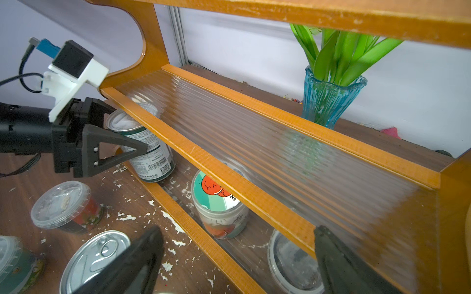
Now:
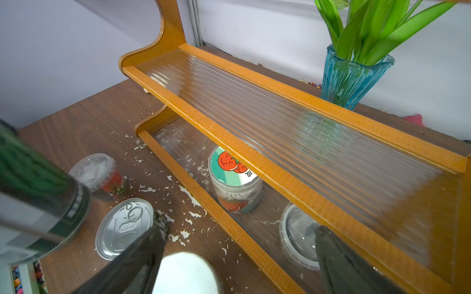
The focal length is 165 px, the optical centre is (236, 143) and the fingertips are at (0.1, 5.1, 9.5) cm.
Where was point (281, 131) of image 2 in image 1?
[265, 151]
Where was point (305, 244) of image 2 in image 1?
[294, 271]
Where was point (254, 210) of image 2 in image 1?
[241, 233]
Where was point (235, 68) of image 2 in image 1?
[218, 89]
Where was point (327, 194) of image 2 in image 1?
[312, 217]
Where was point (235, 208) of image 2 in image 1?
[221, 234]
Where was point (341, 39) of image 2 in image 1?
[317, 61]
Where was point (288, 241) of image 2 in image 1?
[277, 269]
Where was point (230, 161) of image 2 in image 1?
[215, 184]
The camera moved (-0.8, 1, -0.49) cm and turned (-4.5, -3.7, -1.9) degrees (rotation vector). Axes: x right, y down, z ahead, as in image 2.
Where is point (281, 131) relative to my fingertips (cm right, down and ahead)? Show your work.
Same point in image 1: (265, 151)
Lens distortion: small
With the camera's turn undone = (265, 151) rotated by (4.5, 3.7, 1.9) degrees = (276, 139)
Shift in y = 139 - 131 = 8 px, too small to triangulate
Depth by eye ≈ 20.3 cm
Right of the camera = (x - centre x) × depth / focal length = (281 - 236) × 20.3 / 165 = 5.5 cm
Down from the camera = (y - centre y) × depth / focal length = (131 - 143) × 20.3 / 165 = -1.5 cm
Offset = (right, down, depth) - fingertips = (5.5, -1.5, 20.3) - (0.1, 5.1, 9.5) = (5.4, -6.6, 10.8) cm
Would the fingertips close on that exact spot? no
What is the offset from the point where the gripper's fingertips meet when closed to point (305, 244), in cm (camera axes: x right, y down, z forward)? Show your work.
Same point in image 1: (294, 271)
Lens distortion: small
With the camera's turn undone = (294, 271) rotated by (4.5, 3.7, 1.9) degrees = (299, 256)
Shift in y = 256 - 244 = 12 px
Pixels from centre = 256 - 143 = 113 px
Depth = (focal length × move down - pixels from centre × move ahead) / shift = (165 × 1 - 113 × (-0.49)) / 12 = (165 - (-55.37)) / 12 = 220.37 / 12 = 18.4 cm
Right of the camera ≈ 7.7 cm
Down from the camera ≈ 10.6 cm
Offset = (right, down, depth) - fingertips = (7.7, 10.6, 18.4) - (0.1, 5.1, 9.5) = (7.6, 5.5, 8.9) cm
Would the fingertips close on that exact spot? no
